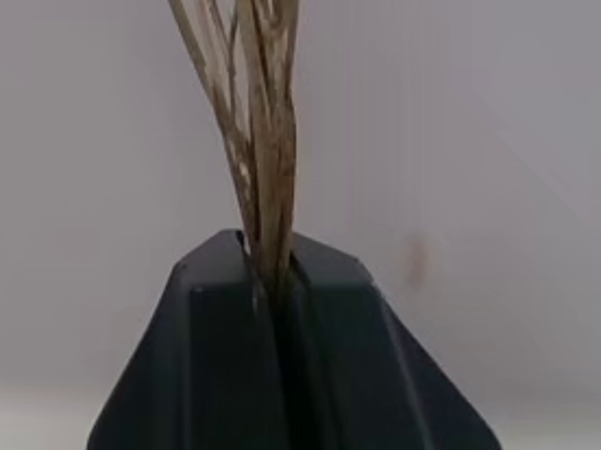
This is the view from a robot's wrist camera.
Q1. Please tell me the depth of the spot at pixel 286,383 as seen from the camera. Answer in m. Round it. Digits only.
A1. 0.08

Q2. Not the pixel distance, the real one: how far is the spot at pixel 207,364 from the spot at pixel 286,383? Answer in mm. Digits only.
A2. 8

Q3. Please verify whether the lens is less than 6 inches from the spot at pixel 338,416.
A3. Yes.

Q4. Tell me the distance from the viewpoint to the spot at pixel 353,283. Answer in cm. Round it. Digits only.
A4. 8

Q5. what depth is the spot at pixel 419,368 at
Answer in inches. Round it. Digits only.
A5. 3

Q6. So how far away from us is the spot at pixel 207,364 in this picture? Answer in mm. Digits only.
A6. 71

